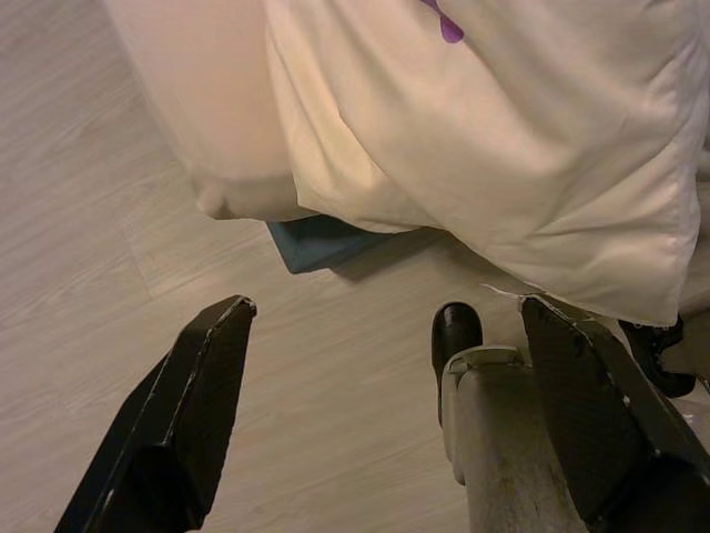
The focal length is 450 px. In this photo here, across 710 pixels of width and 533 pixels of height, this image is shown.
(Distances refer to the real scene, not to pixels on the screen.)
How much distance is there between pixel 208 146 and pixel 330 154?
5.45 inches

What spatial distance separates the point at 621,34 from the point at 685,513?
11.7 cm

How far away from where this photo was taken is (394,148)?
0.623 feet

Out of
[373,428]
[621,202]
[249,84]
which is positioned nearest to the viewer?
[621,202]

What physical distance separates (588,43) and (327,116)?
13.5 centimetres

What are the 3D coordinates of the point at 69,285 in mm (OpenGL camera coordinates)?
(-545, -34, -808)

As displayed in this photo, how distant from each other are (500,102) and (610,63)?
0.110 ft

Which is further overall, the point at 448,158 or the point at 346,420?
the point at 346,420

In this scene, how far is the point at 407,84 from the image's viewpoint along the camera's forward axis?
0.563 ft

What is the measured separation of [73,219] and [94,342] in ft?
0.750

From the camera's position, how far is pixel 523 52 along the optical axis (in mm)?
134

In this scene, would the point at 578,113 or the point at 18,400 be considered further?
the point at 18,400

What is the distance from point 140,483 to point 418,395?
0.669m

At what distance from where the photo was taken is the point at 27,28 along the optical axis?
827mm

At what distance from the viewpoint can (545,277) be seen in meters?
0.209

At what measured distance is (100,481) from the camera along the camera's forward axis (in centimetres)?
6.2

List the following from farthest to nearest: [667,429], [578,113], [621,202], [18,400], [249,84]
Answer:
[18,400]
[249,84]
[621,202]
[578,113]
[667,429]

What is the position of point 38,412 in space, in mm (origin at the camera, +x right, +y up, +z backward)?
(-616, -272, -824)

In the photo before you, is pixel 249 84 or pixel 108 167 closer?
pixel 249 84

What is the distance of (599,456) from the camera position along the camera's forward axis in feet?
0.248

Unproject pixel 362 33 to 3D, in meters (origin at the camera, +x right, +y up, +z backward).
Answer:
(-0.002, 0.097, -0.184)

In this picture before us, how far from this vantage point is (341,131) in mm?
226

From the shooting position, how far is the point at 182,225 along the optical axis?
0.765 m
